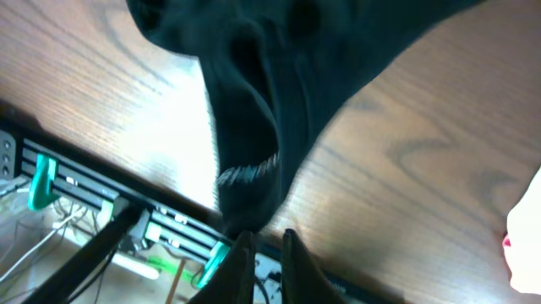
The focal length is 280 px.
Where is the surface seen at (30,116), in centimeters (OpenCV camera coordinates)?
(-28.8, -4.1, 32.9)

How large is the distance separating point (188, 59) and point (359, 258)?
0.990ft

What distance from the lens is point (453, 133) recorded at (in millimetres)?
265

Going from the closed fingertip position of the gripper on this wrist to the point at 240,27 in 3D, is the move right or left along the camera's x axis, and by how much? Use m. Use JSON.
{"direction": "left", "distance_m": 0.024}

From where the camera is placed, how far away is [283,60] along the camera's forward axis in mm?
238

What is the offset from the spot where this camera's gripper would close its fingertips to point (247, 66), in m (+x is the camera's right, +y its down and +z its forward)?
(-0.019, -0.111, 0.153)

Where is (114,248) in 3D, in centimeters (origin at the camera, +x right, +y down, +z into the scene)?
(-16.9, 10.8, 30.1)

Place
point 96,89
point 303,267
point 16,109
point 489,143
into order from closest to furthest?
point 303,267, point 489,143, point 96,89, point 16,109

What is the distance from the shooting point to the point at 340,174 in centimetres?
29.8

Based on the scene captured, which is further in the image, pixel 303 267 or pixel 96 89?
pixel 96 89

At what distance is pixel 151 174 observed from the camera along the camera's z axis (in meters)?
0.334

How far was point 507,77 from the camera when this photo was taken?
0.241m

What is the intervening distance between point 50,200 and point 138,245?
0.124 meters

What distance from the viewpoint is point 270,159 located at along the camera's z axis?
0.274 m

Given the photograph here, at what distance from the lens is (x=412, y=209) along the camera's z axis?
30.1cm

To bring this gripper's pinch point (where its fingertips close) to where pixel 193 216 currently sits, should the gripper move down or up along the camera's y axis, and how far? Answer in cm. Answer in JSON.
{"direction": "down", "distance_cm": 4.5}

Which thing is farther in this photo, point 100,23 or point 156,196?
point 156,196

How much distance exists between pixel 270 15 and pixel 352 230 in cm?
24.7

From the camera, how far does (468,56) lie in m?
0.239

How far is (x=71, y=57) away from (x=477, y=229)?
0.480m

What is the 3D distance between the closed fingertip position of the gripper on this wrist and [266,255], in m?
0.246

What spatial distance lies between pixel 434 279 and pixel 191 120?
1.134 ft

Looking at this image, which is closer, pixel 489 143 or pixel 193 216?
pixel 489 143

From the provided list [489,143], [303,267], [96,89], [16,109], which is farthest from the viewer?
[16,109]

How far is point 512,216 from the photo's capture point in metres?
0.286

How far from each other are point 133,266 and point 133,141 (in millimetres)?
195

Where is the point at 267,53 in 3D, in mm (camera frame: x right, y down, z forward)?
(0, -85, 238)
